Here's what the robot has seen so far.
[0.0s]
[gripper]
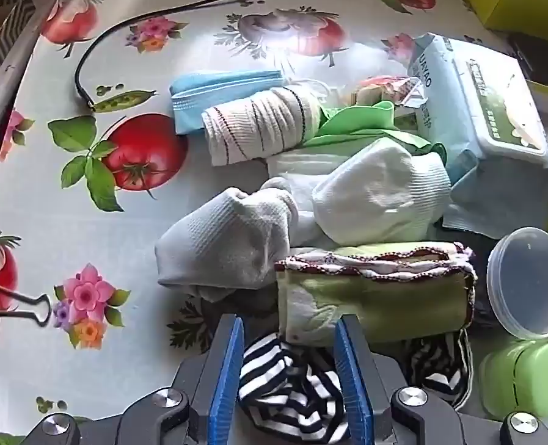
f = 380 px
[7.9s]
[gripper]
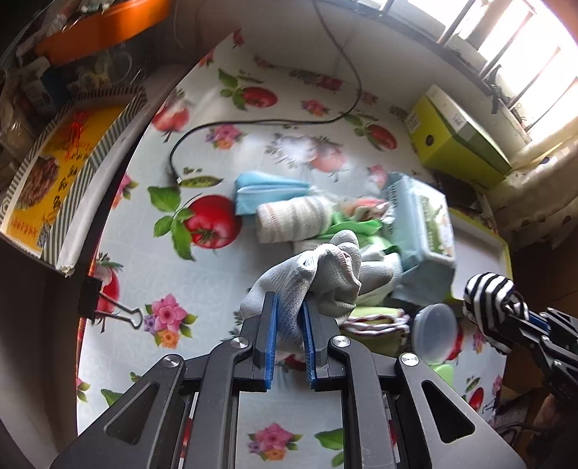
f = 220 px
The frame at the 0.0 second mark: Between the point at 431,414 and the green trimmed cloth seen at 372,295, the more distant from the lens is the green trimmed cloth seen at 372,295.
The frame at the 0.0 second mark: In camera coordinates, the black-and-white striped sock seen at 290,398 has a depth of twenty centimetres.
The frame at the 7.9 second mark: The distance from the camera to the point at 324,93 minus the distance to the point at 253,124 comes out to nine centimetres.
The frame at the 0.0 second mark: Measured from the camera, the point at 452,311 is twenty centimetres away.
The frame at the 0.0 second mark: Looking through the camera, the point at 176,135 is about twenty-eight centimetres away.
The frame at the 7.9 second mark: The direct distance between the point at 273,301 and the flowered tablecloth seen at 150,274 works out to seventeen centimetres.
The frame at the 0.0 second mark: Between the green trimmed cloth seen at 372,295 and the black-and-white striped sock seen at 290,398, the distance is eight centimetres.
